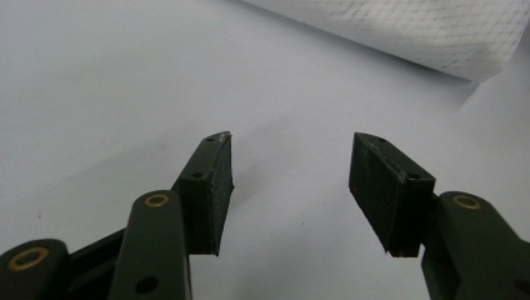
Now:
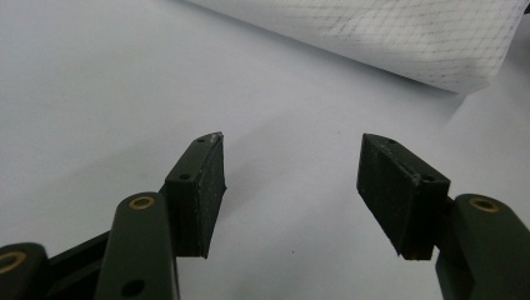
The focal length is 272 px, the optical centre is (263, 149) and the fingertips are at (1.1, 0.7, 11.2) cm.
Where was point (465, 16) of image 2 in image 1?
[479, 1]
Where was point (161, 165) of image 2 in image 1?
[172, 161]
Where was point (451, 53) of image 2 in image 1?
[464, 38]
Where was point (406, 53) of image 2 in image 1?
[418, 38]
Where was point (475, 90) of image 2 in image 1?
[488, 76]
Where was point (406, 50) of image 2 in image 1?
[418, 35]
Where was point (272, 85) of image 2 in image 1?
[283, 79]
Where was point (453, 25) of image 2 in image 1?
[465, 10]
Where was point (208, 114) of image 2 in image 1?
[217, 112]
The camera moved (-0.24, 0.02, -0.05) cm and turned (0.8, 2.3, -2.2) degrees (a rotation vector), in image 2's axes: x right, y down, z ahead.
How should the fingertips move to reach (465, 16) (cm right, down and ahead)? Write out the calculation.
Same point in image 1: (479, 1)
Lens distortion: small
With the camera's turn undone = (479, 1) rotated by (-0.8, -2.3, 2.2) degrees = (465, 18)
Disparity in y = 18 - 16 = 2 px, too small to triangulate
Estimated depth ~ 16.5 cm
Right of the camera ~ 12.4 cm
Down from the camera ~ -8.2 cm
Offset = (right, down, depth) - fingertips = (12.4, -8.2, 16.5) - (1.1, 0.7, 11.2) = (11.3, -8.9, 5.3) cm
Between the fingers? no
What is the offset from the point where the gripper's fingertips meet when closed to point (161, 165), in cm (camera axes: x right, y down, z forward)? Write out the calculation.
Same point in image 1: (172, 161)
Lens distortion: small
With the camera's turn undone = (172, 161) rotated by (-0.8, -2.3, 2.2) degrees = (159, 161)
Disparity in y = 161 - 165 = -4 px, too small to triangulate
Estimated depth ~ 13.0 cm
Right of the camera = (x - centre x) * depth / focal length = (161 - 263) * 13.0 / 272 = -4.9 cm
Down from the camera = (y - centre y) * depth / focal length = (165 - 149) * 13.0 / 272 = 0.8 cm
Offset = (right, down, depth) - fingertips = (-4.9, 0.8, 13.0) - (1.1, 0.7, 11.2) = (-6.0, 0.1, 1.8) cm
Between the fingers? no
